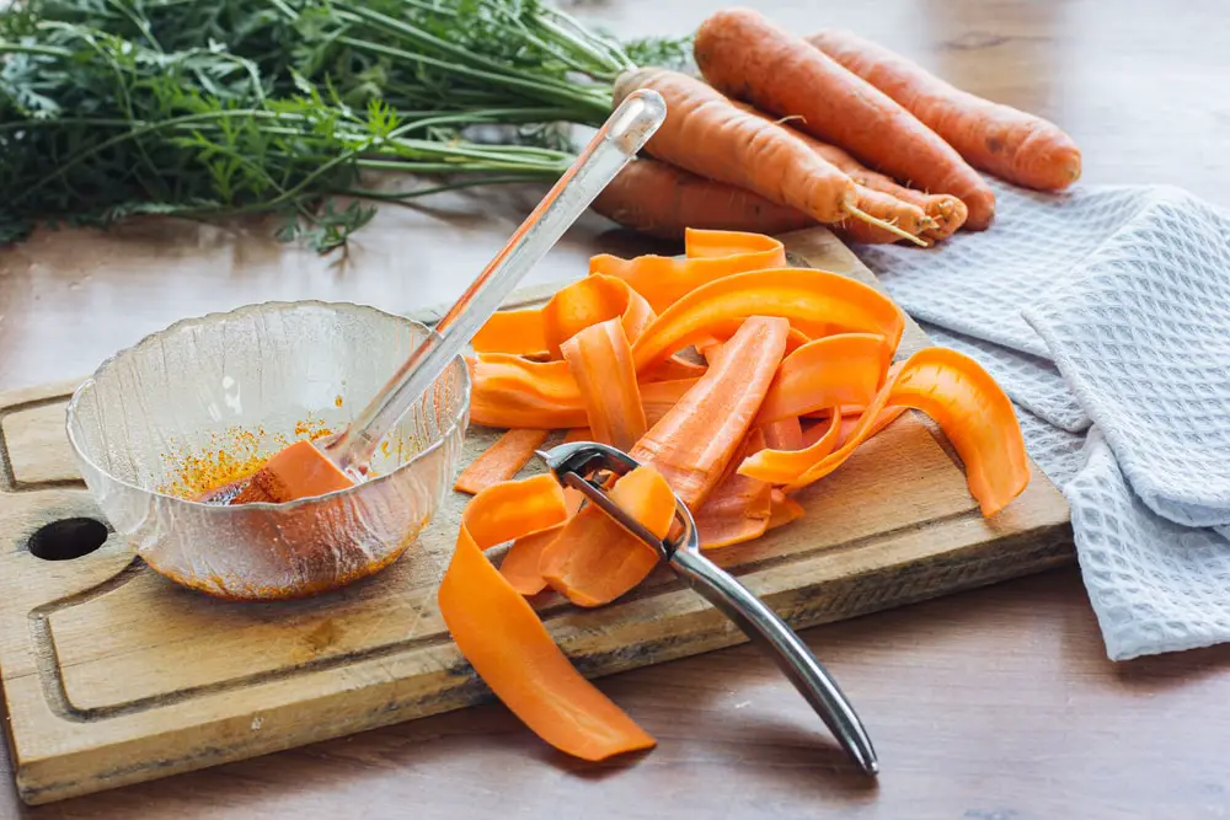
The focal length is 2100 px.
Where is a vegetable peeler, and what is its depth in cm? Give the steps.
Location: (717, 589)
Opposite edges: (562, 444), (877, 761)
Size in pixels = sqrt((877 - 562)^2 + (761 - 444)^2) = 447 px
Actual size ≈ 13.6 cm
Distance = focal length * actual size / size in pixels = 2100 * 13.6 / 447 = 63.9 cm
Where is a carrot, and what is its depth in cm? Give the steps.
Location: (744, 150)
Opposite edges: (619, 79), (924, 244)
Size in pixels = sqrt((924 - 619)^2 + (244 - 79)^2) = 347 px
Actual size ≈ 15.3 cm
Distance = focal length * actual size / size in pixels = 2100 * 15.3 / 347 = 92.6 cm
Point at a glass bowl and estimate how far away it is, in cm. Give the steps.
Location: (244, 423)
Opposite edges: (74, 453), (461, 434)
Size in pixels = sqrt((461 - 74)^2 + (453 - 434)^2) = 387 px
Actual size ≈ 13.3 cm
Distance = focal length * actual size / size in pixels = 2100 * 13.3 / 387 = 72.2 cm
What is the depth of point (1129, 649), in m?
0.660
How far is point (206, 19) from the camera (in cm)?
105.9
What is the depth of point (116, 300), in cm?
90.6
